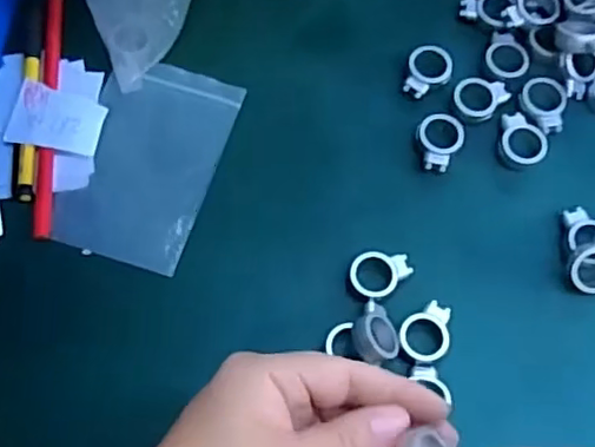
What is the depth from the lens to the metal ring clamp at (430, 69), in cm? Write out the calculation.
Edge pixels: (422, 45), (422, 98)
True size parallel to the image plane ≈ 3.2 cm
Apparent size = 98 - 45 = 53 px
Focal length ≈ 710 px
Depth = focal length · true size / apparent size = 710 · 3.2 / 53 = 42.9 cm
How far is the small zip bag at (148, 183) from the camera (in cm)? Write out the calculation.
Edge pixels: (181, 68), (105, 257)
True size parallel to the image plane ≈ 11.8 cm
Apparent size = √((181 - 105)² + (257 - 68)²) = 204 px
Depth = focal length · true size / apparent size = 710 · 11.8 / 204 = 41.1 cm
